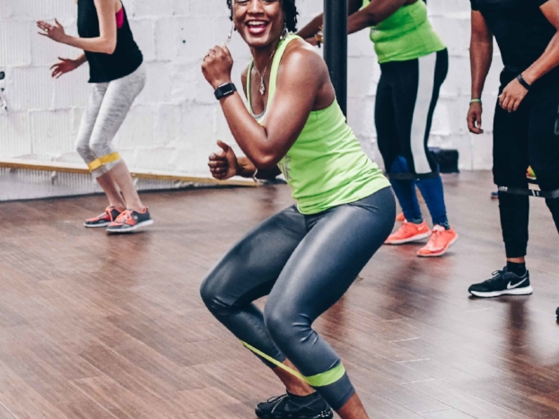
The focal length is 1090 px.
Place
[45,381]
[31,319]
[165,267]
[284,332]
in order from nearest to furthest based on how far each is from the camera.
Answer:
[284,332] → [45,381] → [31,319] → [165,267]

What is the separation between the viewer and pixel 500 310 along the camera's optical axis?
420cm

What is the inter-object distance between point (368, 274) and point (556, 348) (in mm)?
1331

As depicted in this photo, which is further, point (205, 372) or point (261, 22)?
point (205, 372)

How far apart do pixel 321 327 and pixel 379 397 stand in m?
0.81

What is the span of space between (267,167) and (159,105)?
4.81 metres

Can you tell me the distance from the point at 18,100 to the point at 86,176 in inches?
25.7

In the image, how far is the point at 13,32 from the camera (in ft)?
22.5

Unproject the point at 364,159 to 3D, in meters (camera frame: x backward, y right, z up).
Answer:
(-2.83, 0.22, 0.13)

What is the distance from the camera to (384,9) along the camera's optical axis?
5071mm

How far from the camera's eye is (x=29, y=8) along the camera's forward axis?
22.5 feet

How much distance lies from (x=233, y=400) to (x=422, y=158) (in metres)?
2.34

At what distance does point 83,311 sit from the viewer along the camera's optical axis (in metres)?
4.24

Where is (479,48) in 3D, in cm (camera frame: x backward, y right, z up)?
(-443, 82, 66)

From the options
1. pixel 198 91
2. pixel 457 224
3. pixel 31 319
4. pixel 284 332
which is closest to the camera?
pixel 284 332

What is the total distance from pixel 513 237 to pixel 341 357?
42.9 inches

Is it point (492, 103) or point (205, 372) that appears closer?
point (205, 372)

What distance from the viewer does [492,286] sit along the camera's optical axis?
14.5 feet

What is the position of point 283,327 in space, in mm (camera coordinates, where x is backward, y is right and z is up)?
(-2545, 11, -277)

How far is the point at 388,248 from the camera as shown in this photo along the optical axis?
5.43 metres

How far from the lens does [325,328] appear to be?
13.1ft

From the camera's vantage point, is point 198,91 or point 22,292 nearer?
point 22,292

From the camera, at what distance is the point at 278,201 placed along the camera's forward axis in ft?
22.5
